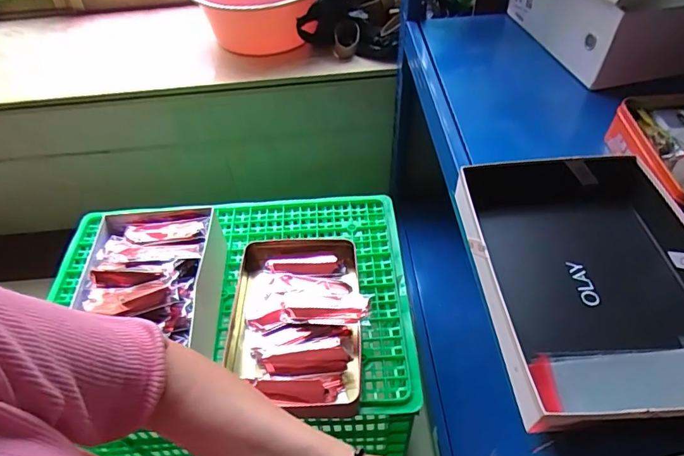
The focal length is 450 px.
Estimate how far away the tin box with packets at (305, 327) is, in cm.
74.3
